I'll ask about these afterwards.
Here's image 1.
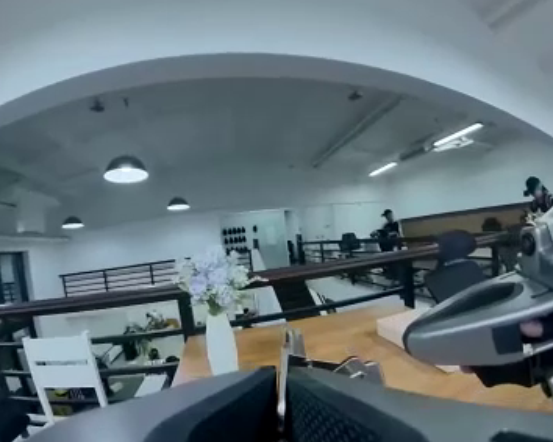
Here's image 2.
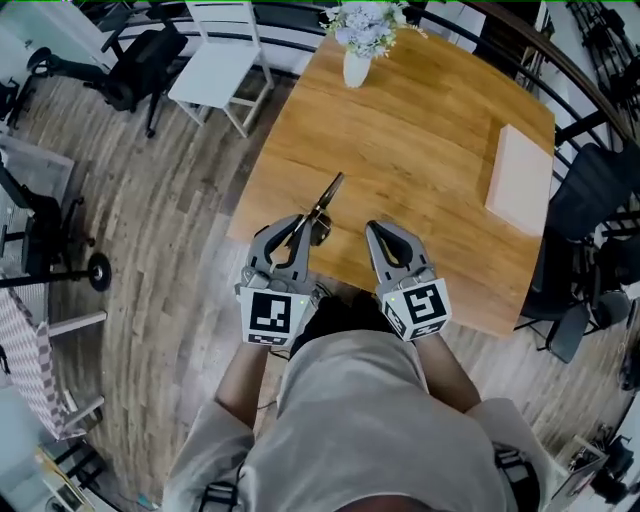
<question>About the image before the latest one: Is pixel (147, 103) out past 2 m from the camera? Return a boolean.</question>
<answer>True</answer>
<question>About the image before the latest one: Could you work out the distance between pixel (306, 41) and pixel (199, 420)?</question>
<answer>Around 1.63 m</answer>
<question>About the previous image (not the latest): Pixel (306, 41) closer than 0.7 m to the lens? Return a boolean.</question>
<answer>False</answer>
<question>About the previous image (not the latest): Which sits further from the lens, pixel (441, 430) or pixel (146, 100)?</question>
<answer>Pixel (146, 100)</answer>
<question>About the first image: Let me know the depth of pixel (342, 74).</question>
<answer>Around 1.36 m</answer>
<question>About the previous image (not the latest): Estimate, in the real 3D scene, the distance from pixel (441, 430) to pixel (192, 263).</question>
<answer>Around 0.47 m</answer>
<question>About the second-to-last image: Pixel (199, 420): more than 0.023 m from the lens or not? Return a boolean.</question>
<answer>True</answer>
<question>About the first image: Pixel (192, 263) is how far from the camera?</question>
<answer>Around 0.46 m</answer>
